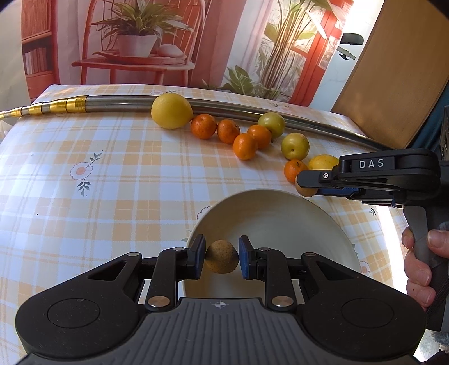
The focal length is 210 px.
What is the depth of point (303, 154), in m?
0.305
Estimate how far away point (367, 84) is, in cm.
51.9
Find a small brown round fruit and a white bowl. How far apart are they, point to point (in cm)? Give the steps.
Small brown round fruit: at (222, 256), depth ≈ 13.5 cm
White bowl: at (278, 219), depth ≈ 23.7 cm
Offset in the image plane ≈ 6.7 cm
Depth offset = 23.7 - 13.5 = 10.2 cm
Straight-line distance = √(offset in the image plane² + depth offset²) = √(6.7² + 10.2²) = 12.2 cm
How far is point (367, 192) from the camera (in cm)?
19.0
